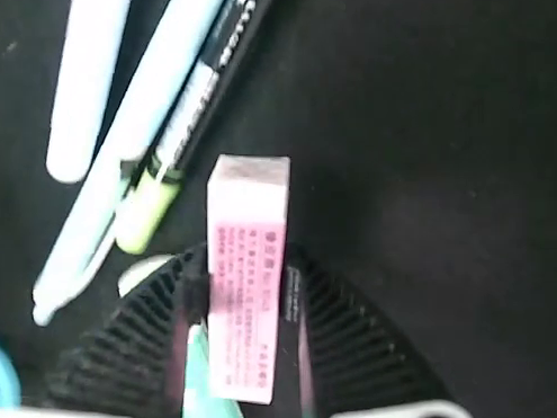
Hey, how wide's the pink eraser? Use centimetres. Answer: 1.7
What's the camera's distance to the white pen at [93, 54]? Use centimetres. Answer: 12.8
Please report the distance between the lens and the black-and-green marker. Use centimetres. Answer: 12.9
